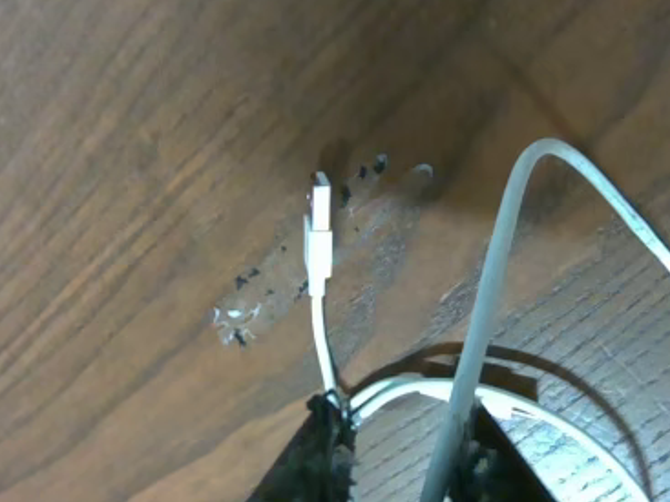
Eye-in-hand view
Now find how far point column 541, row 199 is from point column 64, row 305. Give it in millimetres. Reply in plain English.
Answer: The 3D distance between point column 64, row 305 and point column 541, row 199 comes to 157 millimetres.
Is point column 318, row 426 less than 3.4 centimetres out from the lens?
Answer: no
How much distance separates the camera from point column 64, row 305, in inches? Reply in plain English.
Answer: Along the camera's viewing axis, point column 64, row 305 is 8.1 inches out.
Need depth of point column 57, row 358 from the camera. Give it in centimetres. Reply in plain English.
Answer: Measured from the camera, point column 57, row 358 is 20.9 centimetres away.
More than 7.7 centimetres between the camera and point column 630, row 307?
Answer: yes
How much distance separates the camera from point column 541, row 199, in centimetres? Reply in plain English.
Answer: The depth of point column 541, row 199 is 14.7 centimetres.
